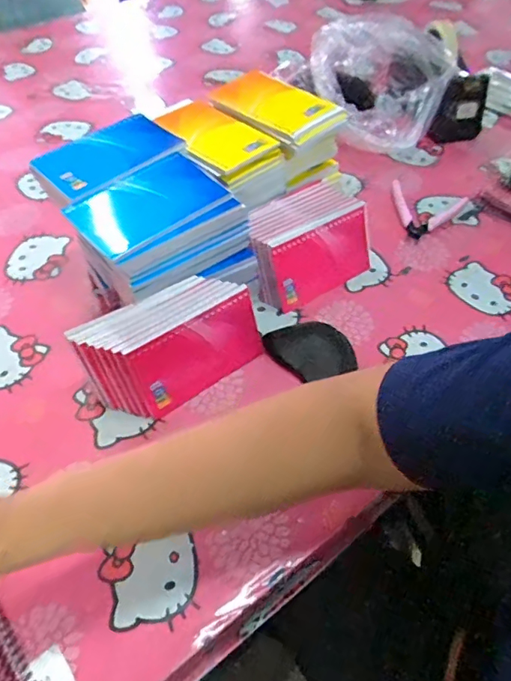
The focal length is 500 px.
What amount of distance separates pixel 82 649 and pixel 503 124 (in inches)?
35.36

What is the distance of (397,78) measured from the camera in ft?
2.558

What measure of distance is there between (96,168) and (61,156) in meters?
0.041

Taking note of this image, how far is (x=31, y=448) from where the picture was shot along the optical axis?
0.452 meters

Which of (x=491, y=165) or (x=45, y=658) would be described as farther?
(x=491, y=165)

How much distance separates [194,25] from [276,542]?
3.545 ft

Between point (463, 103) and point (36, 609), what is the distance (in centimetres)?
81.6

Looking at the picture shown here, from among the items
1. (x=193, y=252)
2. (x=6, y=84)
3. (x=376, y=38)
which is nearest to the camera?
(x=193, y=252)

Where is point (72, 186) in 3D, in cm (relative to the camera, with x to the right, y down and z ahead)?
(-16.7, -14.0, 45.2)

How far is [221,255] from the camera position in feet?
1.615

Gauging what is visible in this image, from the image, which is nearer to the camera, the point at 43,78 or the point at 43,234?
the point at 43,234

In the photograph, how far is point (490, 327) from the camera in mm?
543

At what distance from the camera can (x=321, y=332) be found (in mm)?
505

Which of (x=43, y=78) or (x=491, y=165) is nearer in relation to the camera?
(x=491, y=165)

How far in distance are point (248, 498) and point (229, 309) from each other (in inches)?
8.25

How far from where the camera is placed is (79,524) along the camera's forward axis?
0.264 m

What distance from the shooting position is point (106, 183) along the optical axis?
0.455 metres

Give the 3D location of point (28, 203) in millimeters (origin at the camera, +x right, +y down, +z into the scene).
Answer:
(-308, -185, 672)

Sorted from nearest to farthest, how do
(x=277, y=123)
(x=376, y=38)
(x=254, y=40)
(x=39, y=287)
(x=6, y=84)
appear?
(x=277, y=123) < (x=39, y=287) < (x=376, y=38) < (x=6, y=84) < (x=254, y=40)

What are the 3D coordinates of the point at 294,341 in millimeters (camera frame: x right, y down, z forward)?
(40, 1, 502)

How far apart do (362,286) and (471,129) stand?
1.297 ft

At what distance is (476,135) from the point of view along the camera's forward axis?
0.776m

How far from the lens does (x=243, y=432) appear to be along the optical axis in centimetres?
29.7
